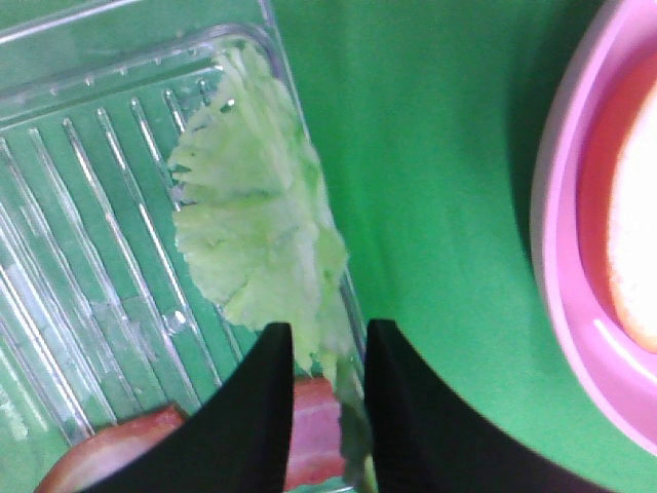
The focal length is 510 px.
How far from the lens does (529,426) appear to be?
0.21 m

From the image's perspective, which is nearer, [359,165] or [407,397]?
[407,397]

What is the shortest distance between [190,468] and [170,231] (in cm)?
11.6

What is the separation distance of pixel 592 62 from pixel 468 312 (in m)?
0.10

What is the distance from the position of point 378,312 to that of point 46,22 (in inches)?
5.53

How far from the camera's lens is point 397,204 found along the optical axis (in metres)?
0.17

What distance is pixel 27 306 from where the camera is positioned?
0.18 m

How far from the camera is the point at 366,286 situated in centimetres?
18.1

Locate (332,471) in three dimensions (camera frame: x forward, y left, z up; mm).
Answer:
(202, -2, -98)

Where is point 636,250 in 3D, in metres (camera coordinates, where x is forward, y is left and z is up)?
(0.151, -0.092, -0.008)

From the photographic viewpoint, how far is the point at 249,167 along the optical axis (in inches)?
6.04

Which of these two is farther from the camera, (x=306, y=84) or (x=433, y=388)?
(x=306, y=84)

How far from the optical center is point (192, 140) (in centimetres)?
15.8

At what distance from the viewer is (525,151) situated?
167 mm

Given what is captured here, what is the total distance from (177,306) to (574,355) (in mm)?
130

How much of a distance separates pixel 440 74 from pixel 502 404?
13.0 cm

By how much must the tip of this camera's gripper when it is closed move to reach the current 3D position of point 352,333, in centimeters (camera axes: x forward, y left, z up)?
(6.6, -1.0, -0.9)

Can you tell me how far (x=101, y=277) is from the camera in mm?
176

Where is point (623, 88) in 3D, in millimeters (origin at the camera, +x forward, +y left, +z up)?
(144, -84, 38)

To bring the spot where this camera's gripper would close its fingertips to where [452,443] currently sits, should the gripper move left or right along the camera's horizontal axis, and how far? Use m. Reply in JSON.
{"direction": "right", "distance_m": 0.017}

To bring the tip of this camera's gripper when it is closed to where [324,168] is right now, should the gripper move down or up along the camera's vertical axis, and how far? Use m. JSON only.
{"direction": "up", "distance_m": 0.050}

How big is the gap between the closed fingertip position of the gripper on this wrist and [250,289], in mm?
62

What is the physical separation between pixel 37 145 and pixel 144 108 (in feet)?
0.12

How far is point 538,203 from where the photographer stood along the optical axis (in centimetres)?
14.4

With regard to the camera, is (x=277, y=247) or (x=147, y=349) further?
(x=147, y=349)

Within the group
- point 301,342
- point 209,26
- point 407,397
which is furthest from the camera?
point 301,342

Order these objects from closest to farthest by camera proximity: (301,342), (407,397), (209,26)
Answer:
(407,397)
(209,26)
(301,342)
